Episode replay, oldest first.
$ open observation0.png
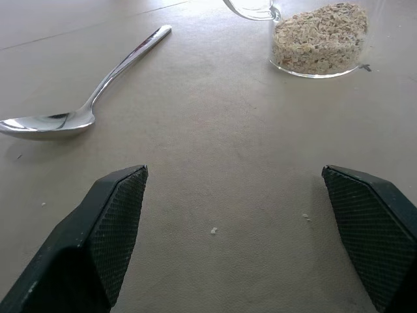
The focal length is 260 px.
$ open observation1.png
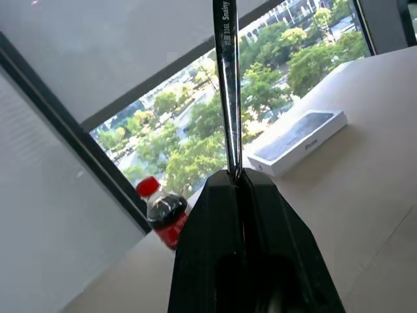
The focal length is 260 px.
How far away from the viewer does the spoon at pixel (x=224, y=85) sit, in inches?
Roughly 3.5 inches

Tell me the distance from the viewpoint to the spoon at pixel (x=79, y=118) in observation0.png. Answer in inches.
Roughly 5.5 inches

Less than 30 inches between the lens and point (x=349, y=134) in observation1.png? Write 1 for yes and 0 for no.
1

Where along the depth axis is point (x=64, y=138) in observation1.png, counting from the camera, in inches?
Roughly 26.4 inches

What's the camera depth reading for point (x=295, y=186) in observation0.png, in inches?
Roughly 4.2 inches

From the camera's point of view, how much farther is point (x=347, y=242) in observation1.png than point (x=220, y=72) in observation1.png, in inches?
Roughly 7.0 inches

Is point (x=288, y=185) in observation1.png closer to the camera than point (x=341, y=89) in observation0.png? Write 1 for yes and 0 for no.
0

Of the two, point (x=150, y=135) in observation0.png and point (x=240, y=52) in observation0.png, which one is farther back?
Point (x=240, y=52) in observation0.png

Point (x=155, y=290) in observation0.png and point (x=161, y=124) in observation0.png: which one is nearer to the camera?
Point (x=155, y=290) in observation0.png

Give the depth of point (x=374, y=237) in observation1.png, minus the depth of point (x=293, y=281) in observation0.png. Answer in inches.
6.8 inches

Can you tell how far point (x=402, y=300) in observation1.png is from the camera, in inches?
Roughly 8.1 inches

